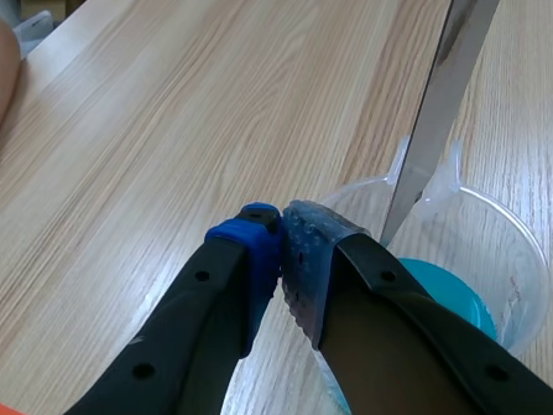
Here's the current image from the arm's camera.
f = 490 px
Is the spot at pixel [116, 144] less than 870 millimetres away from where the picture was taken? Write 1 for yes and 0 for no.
1
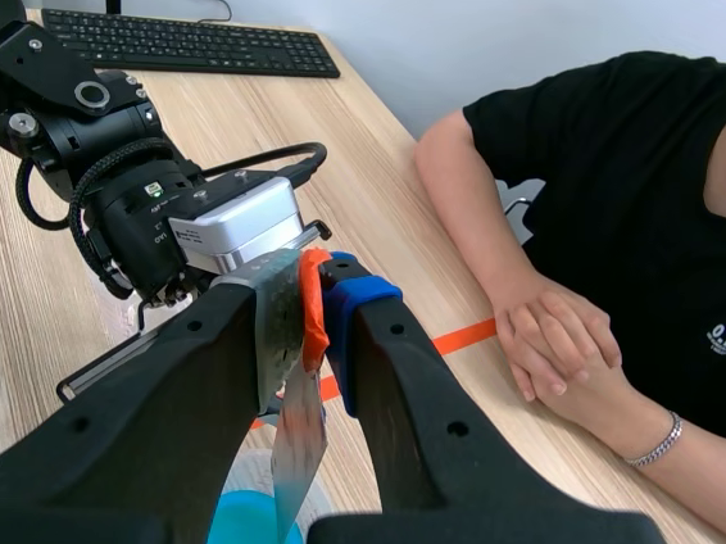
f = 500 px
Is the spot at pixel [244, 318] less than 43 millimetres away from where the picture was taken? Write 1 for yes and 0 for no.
0
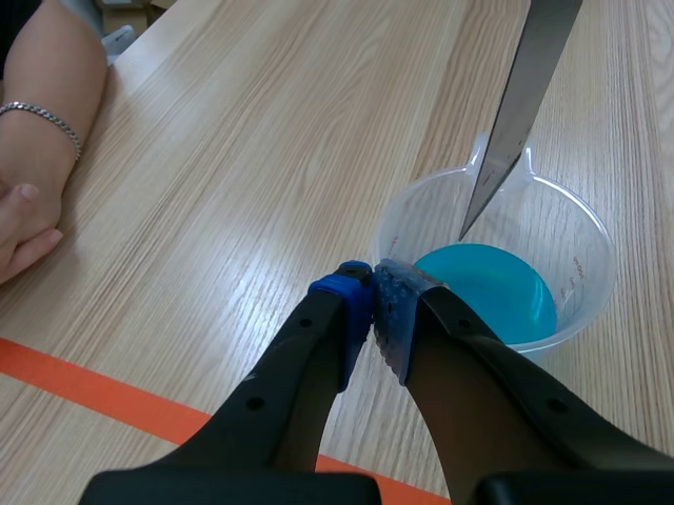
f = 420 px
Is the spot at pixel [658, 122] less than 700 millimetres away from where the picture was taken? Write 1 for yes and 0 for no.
1
